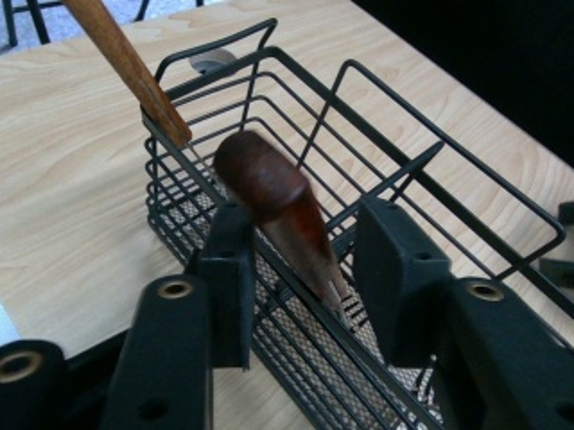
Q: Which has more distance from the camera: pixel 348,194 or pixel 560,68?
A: Pixel 560,68.
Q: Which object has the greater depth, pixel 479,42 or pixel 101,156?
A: Pixel 479,42.
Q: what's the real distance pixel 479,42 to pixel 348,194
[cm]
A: 110.9cm.
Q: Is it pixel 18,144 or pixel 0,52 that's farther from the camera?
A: Pixel 0,52.
